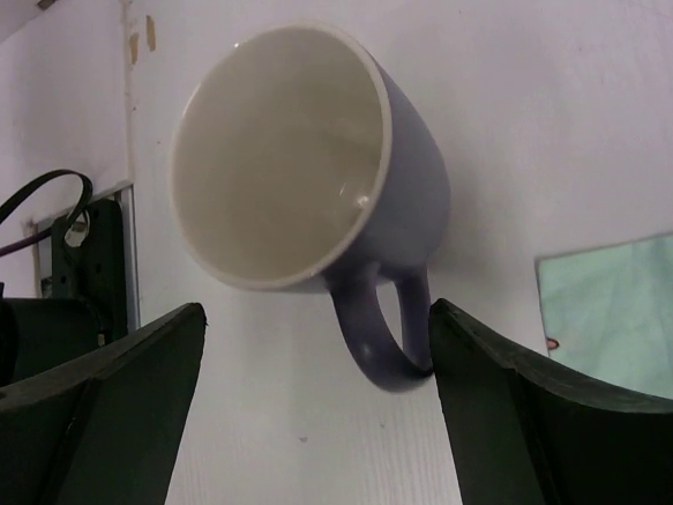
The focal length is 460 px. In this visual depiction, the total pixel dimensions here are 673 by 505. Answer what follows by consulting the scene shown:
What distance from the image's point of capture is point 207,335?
26.7 cm

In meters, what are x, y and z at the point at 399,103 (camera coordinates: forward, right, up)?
(0.122, 0.017, 0.040)

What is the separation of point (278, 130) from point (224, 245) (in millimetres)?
47

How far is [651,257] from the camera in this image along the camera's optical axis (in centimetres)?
16.9

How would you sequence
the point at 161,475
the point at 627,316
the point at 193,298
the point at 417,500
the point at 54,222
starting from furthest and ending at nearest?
the point at 54,222 → the point at 193,298 → the point at 417,500 → the point at 627,316 → the point at 161,475

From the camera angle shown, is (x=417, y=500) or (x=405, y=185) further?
(x=417, y=500)

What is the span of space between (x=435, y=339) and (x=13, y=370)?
8.86 inches

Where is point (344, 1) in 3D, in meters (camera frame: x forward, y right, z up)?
(0.252, 0.004, 0.139)

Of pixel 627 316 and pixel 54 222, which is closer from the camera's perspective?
pixel 627 316

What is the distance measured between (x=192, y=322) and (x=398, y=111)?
0.084 meters

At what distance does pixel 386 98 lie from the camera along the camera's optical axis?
0.378 ft

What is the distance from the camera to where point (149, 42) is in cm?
33.0

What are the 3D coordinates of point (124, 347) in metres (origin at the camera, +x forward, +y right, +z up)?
(0.101, -0.048, -0.021)

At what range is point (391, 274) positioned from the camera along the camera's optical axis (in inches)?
6.07

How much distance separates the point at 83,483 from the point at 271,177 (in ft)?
0.380

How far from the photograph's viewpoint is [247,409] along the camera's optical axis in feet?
0.808

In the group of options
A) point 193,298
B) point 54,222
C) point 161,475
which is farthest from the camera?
point 54,222

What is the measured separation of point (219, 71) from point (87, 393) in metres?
0.111

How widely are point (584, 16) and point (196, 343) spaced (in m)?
0.201

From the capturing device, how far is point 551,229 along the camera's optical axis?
0.187 meters

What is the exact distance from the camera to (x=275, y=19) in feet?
0.898

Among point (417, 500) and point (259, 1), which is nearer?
point (417, 500)

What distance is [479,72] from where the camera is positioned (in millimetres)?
209
